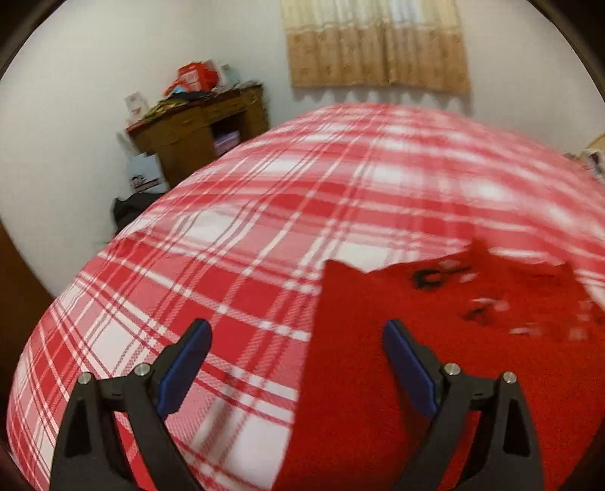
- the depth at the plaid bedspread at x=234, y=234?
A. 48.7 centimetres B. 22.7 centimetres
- B
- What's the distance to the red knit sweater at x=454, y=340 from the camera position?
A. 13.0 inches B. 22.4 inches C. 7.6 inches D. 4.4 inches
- D
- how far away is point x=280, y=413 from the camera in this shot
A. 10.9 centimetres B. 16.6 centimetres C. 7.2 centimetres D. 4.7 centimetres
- A
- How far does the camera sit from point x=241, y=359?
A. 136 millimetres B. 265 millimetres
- A
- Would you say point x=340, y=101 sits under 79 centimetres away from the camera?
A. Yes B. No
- B
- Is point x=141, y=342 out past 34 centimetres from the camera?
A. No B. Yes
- A
